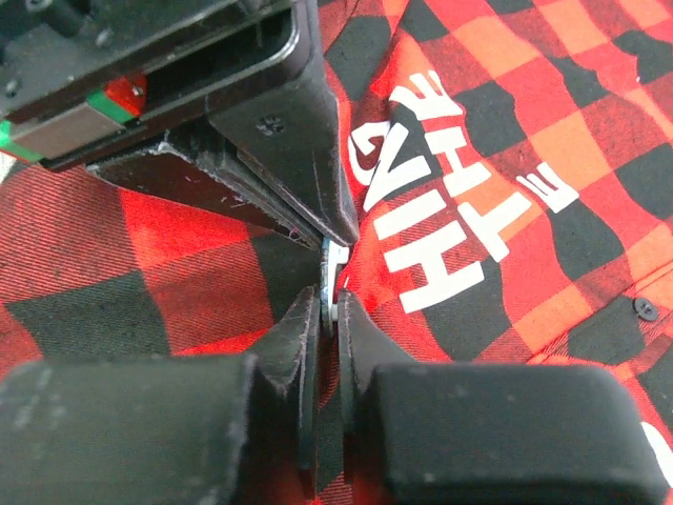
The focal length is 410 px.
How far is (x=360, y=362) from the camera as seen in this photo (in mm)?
82

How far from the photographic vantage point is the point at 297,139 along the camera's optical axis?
8.0 cm

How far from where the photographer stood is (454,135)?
0.619 feet

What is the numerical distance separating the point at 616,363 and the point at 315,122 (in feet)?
0.594

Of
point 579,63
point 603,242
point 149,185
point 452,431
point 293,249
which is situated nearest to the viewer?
point 452,431

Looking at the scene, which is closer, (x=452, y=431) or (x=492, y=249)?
(x=452, y=431)

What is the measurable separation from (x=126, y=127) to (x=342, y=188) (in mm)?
64

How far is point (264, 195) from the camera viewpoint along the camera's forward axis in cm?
10.2

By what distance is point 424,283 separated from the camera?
6.41 inches

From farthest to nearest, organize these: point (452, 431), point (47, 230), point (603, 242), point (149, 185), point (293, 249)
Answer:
point (603, 242) > point (293, 249) > point (47, 230) > point (149, 185) > point (452, 431)

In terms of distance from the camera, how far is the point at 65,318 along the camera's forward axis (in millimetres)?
127

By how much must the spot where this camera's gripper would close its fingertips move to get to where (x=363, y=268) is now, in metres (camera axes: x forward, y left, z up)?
(0.000, -0.012, 0.012)

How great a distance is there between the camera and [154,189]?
0.092 metres

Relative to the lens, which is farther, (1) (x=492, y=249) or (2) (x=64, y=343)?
(1) (x=492, y=249)

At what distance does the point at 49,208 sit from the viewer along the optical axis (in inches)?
4.60

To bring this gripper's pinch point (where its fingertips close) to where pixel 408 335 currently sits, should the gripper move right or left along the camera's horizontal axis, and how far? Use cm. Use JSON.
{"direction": "right", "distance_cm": 3.0}

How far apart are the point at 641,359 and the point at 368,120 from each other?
164 mm

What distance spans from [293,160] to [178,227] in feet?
0.209

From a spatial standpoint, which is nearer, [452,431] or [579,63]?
[452,431]

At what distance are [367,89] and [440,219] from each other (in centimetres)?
6.7

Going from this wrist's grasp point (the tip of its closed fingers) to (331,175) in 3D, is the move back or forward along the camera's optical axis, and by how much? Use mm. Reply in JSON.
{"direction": "back", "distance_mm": 52}

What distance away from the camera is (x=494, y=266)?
0.174m

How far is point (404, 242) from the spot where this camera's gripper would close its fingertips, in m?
0.037

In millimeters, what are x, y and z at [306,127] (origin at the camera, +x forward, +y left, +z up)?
(78, 6, 23)

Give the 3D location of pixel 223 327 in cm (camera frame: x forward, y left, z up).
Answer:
(14.4, 4.0, -2.6)

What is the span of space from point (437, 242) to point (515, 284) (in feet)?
0.148

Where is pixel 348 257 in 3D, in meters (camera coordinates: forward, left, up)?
(0.149, -0.004, -0.002)
